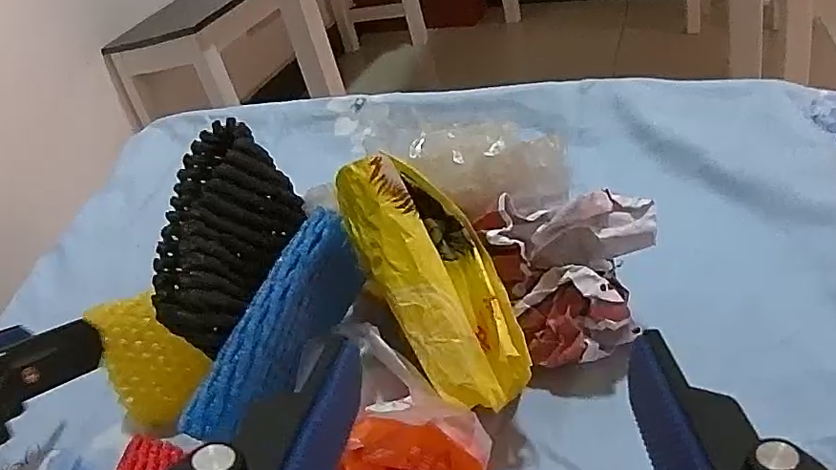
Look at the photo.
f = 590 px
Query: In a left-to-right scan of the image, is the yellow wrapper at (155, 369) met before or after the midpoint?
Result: before
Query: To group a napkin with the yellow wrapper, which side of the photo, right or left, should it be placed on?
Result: left
